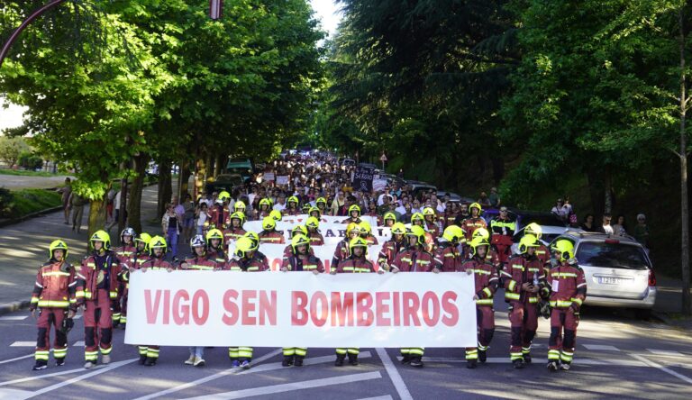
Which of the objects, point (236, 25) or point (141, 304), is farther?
point (236, 25)

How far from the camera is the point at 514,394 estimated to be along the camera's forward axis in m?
9.78

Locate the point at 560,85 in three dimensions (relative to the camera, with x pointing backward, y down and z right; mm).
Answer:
(-22844, -3029, 5666)

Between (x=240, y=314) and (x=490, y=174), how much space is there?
151 feet

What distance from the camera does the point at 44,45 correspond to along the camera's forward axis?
19.7 meters

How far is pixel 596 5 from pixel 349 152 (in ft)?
189

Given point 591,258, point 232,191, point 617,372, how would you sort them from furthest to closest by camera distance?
point 232,191, point 591,258, point 617,372

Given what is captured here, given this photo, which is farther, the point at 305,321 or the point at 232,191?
the point at 232,191

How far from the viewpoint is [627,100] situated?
61.8ft

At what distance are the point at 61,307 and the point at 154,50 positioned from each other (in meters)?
12.9

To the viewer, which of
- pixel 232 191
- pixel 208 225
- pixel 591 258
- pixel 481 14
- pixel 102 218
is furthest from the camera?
pixel 232 191

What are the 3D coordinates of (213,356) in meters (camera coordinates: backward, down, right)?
(-12.06, 2.18, -1.85)

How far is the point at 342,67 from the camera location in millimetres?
37500

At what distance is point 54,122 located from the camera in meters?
22.2

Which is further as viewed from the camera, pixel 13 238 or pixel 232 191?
pixel 232 191

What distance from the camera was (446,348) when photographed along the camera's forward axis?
513 inches

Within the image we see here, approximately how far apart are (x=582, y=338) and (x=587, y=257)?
7.95 feet

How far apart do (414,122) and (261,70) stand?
17193 mm

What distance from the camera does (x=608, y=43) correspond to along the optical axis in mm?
20594

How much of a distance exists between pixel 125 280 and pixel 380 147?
1578 inches

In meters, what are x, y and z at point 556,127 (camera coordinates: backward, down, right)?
(-22.80, -1.91, 5.54)

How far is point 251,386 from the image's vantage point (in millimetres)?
9977

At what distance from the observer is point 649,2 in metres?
17.6
